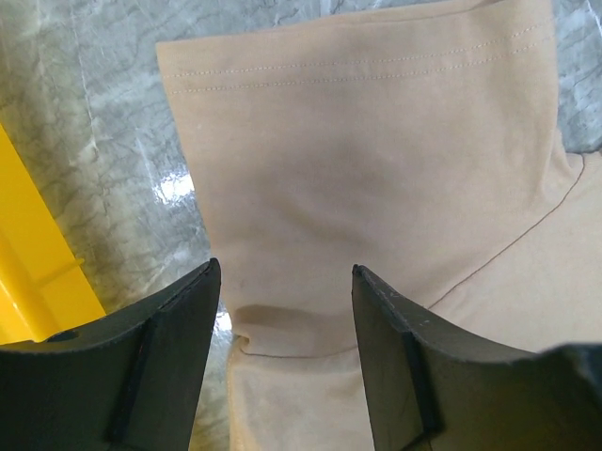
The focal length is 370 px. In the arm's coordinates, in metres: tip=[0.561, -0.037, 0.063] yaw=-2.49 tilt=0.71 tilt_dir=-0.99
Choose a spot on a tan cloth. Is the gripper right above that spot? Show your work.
Tan cloth: at (386, 140)
Spot straight below the gripper: (284, 246)
Offset right in the image ≈ 0.050 m
Offset up in the image ≈ 0.055 m
Image right, in the arm's axes = (cos(yaw), sin(yaw)) = (cos(-2.49), sin(-2.49)) = (-0.795, -0.606)
Image up, in the arm's axes = (-sin(yaw), cos(yaw)) = (0.606, -0.795)
Move = offset right × image right + offset up × image up = 0.050 × (-0.795, -0.606) + 0.055 × (0.606, -0.795) = (-0.006, -0.074) m
Goal = tip + move = (0.561, -0.037) + (-0.006, -0.074) = (0.555, -0.111) m
Distance to move = √((-0.006)² + (-0.074)²) = 0.074 m
Lined up (within 0.02 m)? 0.074 ≥ 0.02, so no
